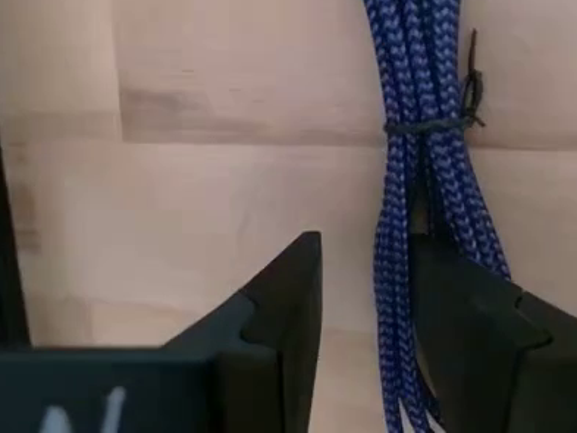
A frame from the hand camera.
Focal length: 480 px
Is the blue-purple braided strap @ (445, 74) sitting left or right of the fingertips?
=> Right for the blue-purple braided strap @ (445, 74).
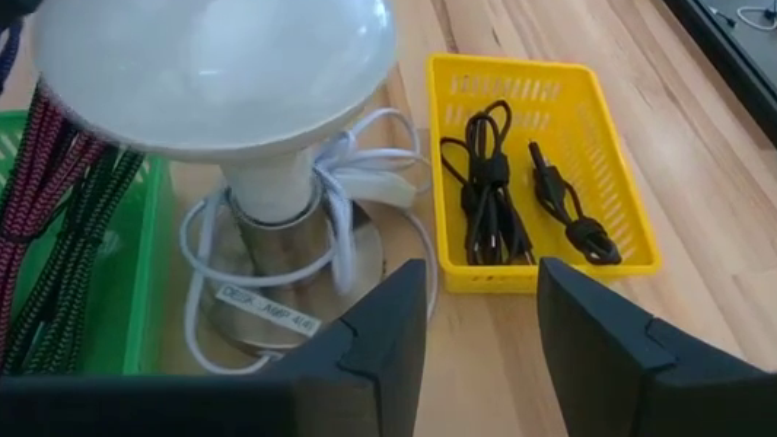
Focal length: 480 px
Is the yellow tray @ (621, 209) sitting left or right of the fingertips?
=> Right for the yellow tray @ (621, 209).
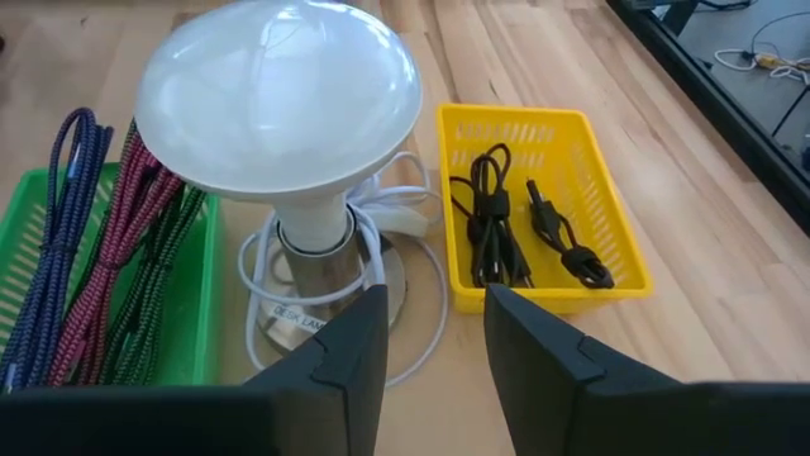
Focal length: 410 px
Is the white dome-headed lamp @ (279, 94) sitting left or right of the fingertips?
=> Left for the white dome-headed lamp @ (279, 94).
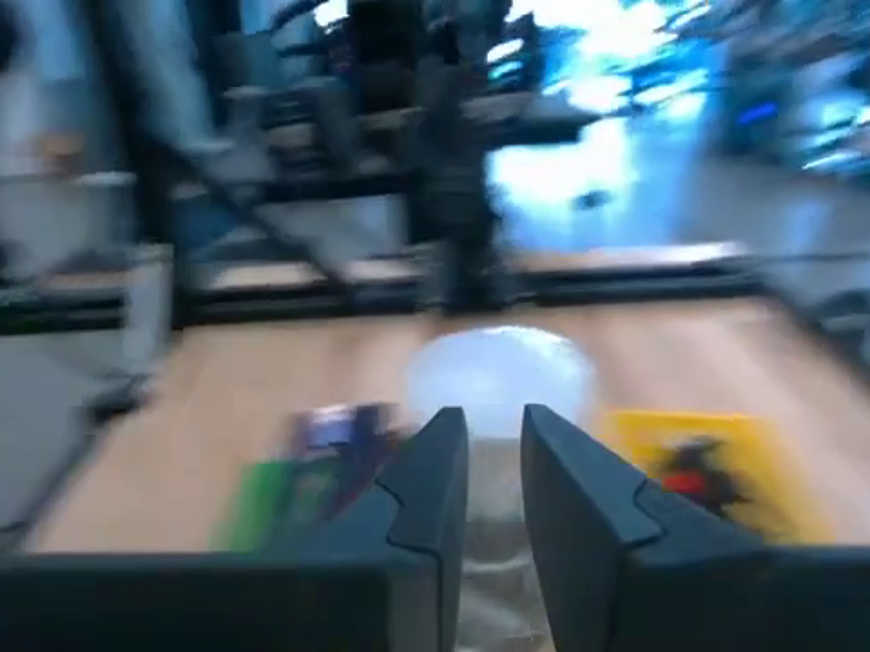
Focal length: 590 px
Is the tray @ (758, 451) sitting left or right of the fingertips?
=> Right for the tray @ (758, 451).
